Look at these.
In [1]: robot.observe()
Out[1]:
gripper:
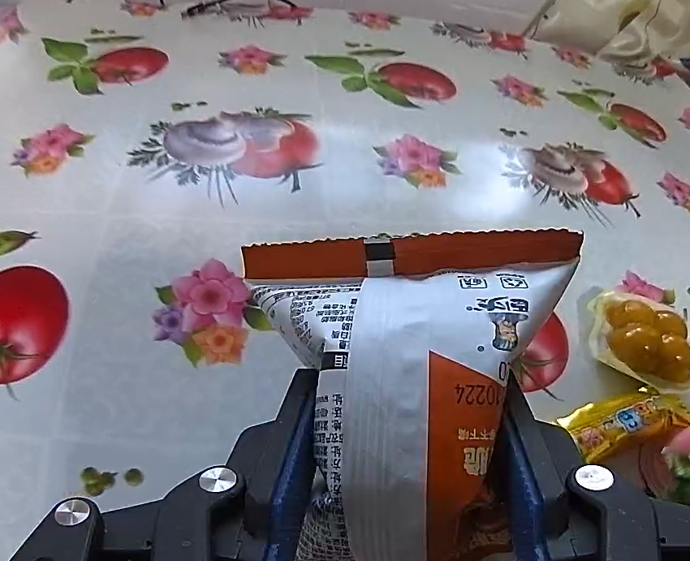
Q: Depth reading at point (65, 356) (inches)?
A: 7.7
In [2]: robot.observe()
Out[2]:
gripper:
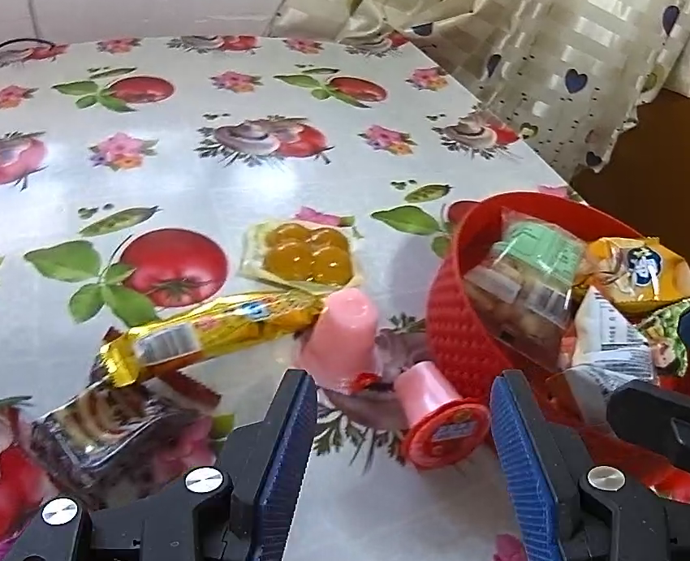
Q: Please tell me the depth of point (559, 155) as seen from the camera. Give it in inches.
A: 37.2
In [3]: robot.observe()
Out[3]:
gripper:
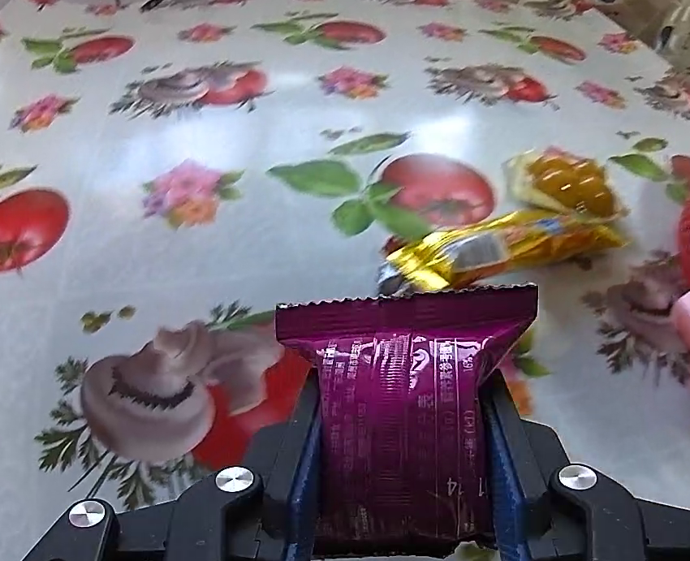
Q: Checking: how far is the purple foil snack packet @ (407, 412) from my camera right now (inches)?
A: 3.8
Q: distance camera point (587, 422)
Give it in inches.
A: 7.3
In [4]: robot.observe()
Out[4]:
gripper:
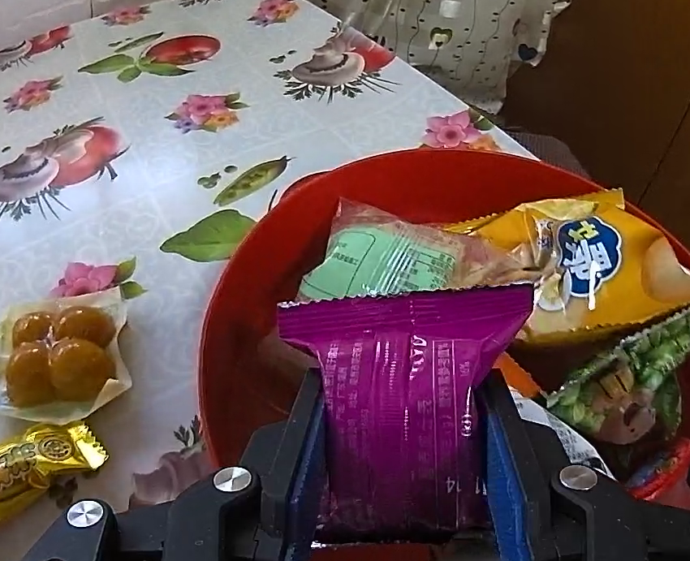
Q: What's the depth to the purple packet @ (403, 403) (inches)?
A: 3.9
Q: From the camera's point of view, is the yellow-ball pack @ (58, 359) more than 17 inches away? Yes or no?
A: No.
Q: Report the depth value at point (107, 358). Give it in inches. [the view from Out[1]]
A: 7.8
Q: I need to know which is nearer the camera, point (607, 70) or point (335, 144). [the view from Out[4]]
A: point (335, 144)
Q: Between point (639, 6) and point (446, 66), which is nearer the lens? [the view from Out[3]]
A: point (446, 66)
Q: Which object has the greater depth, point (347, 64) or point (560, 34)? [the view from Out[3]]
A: point (560, 34)
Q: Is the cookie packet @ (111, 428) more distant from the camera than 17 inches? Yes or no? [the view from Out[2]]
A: No.
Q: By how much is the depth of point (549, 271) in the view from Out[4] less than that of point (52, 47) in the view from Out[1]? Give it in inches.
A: 6.8
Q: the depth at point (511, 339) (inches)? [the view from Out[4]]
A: 4.3
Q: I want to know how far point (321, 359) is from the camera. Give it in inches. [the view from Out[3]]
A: 4.3
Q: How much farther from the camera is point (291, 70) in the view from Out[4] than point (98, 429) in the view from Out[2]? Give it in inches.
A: 7.6
